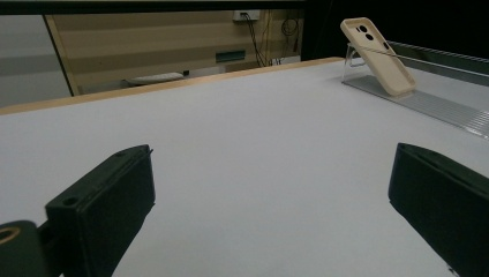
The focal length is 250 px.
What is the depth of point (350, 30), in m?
0.460
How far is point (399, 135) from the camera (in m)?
0.315
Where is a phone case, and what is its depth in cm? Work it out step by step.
Pixel: (363, 36)
Edge pixels: (351, 19), (406, 93)
Size in the image = √((406 − 351)² + (93 − 19)²) = 92 px
Actual size ≈ 17.3 cm
Distance from the camera = focal length × actual size ÷ size in the image = 250 × 17.3 ÷ 92 = 47.0 cm
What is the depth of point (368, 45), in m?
0.466
